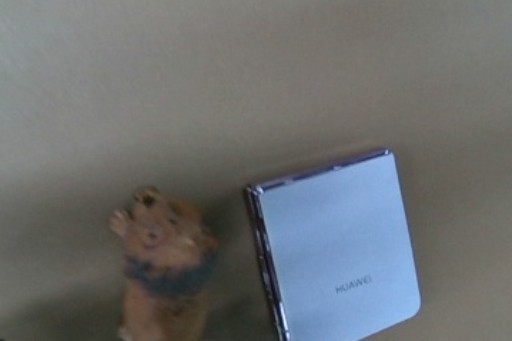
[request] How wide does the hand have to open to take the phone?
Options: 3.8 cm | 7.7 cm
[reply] 7.7 cm
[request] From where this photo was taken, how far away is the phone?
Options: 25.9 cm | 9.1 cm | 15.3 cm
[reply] 25.9 cm
